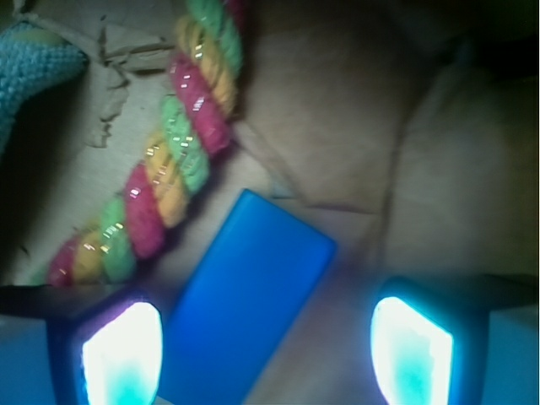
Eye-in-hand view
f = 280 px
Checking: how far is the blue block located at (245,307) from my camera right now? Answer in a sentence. That's 7.6 cm.
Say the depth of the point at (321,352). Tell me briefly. Estimated at 8.6 cm.
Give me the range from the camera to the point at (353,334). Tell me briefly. About 8.6 cm.
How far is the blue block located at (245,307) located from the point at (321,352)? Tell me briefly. approx 3.1 cm
